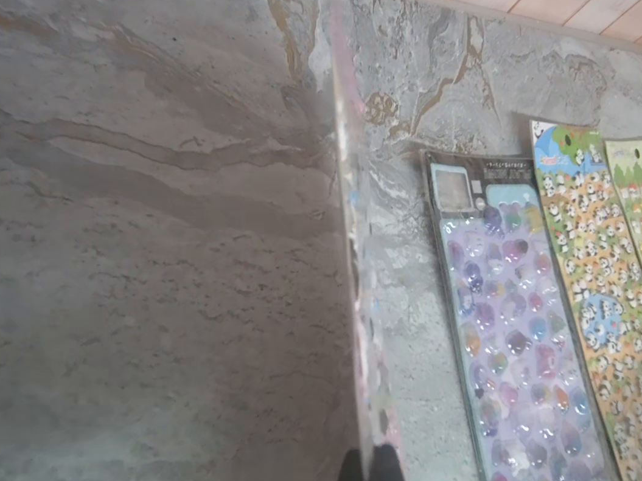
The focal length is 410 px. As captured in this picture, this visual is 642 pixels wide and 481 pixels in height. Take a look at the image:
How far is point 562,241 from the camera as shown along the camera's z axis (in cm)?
24.1

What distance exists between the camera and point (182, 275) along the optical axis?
156mm

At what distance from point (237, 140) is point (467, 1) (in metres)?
0.22

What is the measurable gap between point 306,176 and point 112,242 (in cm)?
7.8

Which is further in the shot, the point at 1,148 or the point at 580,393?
the point at 580,393

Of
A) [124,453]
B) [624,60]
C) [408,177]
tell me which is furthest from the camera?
[624,60]

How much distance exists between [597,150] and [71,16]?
1.063ft

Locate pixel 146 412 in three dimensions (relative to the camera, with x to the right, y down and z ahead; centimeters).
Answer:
(-5.5, 5.2, 14.2)

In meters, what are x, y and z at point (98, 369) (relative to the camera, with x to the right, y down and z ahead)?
(-0.069, 0.038, 0.140)

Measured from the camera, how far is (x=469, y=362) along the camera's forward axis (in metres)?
0.20

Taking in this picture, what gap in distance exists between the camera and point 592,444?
0.21 m

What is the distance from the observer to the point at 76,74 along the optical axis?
0.16m

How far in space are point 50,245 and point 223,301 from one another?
5.6 centimetres

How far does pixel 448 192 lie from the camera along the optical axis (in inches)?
8.47

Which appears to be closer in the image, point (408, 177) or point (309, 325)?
point (309, 325)

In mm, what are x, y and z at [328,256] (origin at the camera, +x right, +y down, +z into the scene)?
(4, 7, 179)

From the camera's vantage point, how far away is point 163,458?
5.54 inches

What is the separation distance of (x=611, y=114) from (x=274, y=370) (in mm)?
330

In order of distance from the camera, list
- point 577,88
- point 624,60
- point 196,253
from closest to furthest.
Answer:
1. point 196,253
2. point 577,88
3. point 624,60

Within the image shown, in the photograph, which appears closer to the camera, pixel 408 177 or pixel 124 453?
pixel 124 453

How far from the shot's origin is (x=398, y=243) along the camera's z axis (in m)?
0.20

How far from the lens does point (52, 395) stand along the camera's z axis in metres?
0.13

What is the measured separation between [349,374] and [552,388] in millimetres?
126
